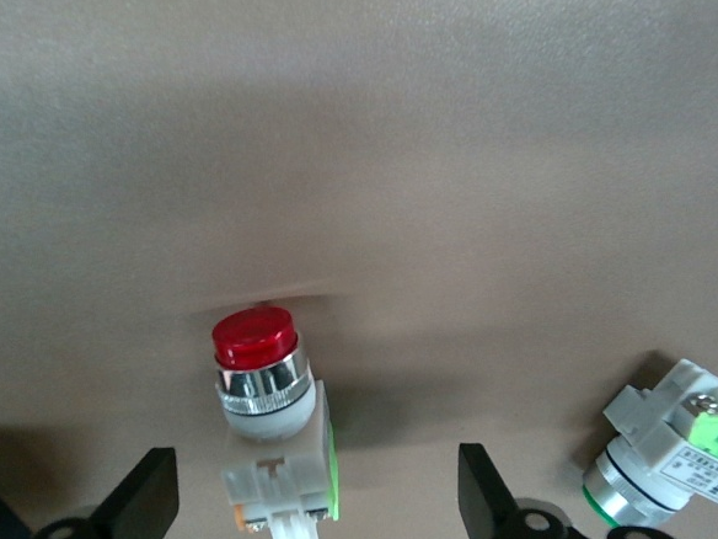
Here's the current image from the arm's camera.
**Question:** Tell me the distance from the viewpoint to the red button. [millimetres]
**Answer:** 131 millimeters

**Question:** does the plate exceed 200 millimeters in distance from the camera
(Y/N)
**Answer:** This photo doesn't show any plate.

